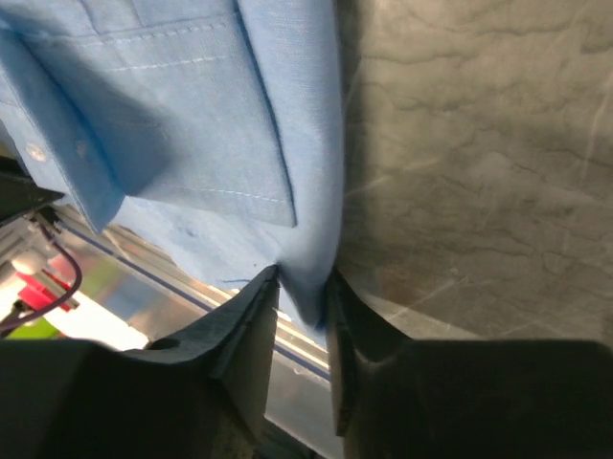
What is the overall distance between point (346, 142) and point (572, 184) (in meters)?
0.050

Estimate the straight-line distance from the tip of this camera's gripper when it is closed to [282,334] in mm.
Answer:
111

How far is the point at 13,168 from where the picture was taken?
0.243 metres

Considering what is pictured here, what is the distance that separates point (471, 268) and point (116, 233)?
0.277m

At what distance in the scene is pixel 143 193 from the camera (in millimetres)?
132

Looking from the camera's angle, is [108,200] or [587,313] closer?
[587,313]

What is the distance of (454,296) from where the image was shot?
0.119 meters

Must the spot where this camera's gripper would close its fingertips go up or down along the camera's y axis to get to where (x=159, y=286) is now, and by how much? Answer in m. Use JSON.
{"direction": "down", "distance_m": 0.035}

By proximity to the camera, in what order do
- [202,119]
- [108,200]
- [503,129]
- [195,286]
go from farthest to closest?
[195,286]
[108,200]
[202,119]
[503,129]

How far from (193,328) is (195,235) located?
0.101 meters

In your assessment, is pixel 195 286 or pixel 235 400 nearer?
pixel 235 400

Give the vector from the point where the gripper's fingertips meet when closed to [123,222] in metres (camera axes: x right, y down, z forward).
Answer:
(-0.115, -0.022, 0.087)

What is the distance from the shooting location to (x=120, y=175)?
0.129 m

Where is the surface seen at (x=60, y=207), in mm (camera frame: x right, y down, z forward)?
(-238, -19, 351)

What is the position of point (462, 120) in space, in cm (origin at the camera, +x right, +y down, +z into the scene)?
(3.0, -2.2, 7.5)

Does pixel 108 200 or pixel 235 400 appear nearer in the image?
pixel 235 400

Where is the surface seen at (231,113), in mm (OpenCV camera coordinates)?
(-19, -27, 88)

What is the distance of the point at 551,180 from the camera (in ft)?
0.242

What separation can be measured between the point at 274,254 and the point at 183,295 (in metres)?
0.205

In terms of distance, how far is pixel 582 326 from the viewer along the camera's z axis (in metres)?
0.098

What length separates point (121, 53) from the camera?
0.285 ft

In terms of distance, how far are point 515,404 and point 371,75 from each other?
6.7 cm

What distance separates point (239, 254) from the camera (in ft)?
0.547

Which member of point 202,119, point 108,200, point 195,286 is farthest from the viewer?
point 195,286

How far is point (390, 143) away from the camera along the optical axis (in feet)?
0.292

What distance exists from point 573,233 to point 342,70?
0.061 meters

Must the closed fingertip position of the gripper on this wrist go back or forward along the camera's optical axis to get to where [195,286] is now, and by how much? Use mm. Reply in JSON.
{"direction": "forward", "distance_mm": 133}
